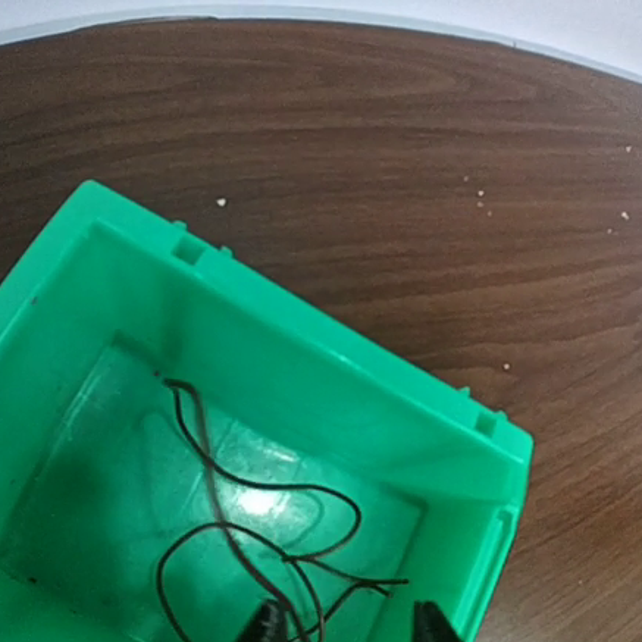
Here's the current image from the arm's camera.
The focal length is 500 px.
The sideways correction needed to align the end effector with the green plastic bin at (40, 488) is 11.0 centimeters left.
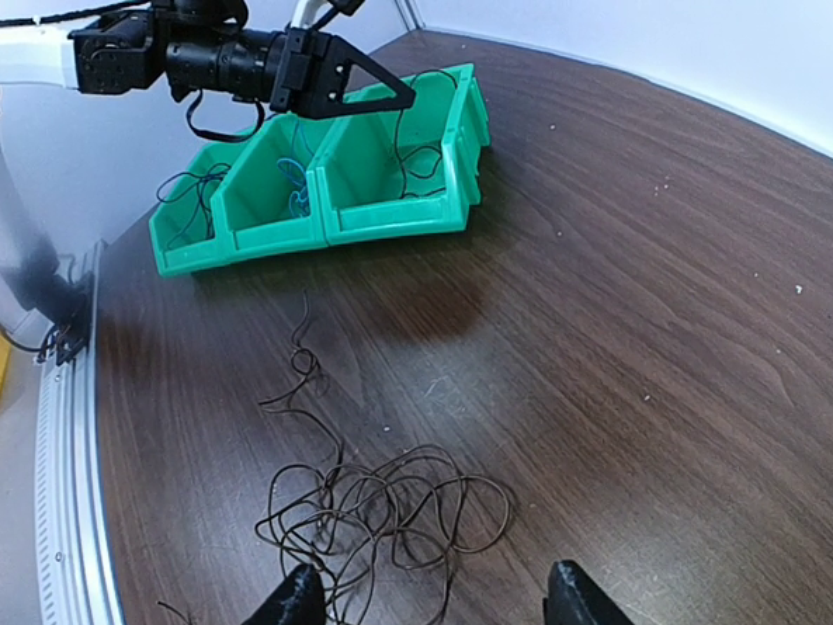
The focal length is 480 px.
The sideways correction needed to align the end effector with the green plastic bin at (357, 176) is 6.8 centimeters left.
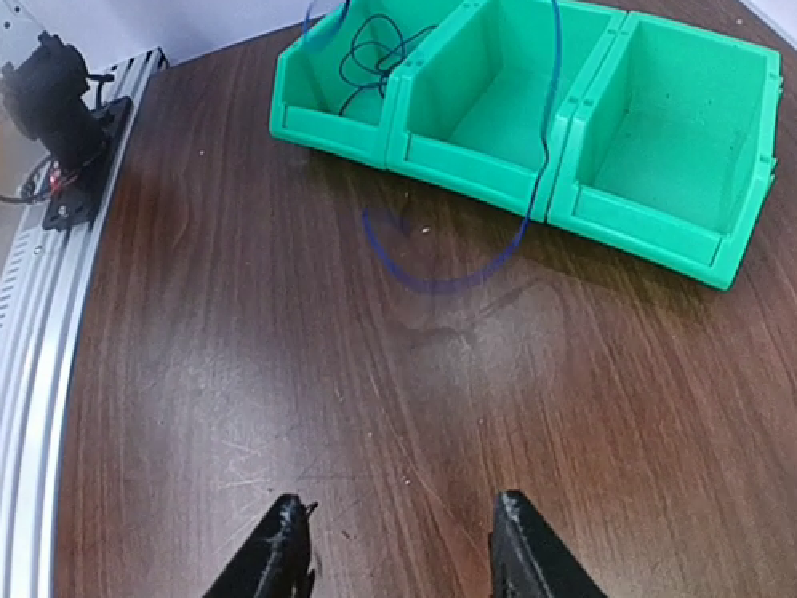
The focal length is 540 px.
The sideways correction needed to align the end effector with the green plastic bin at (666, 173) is 19.6 centimeters right.
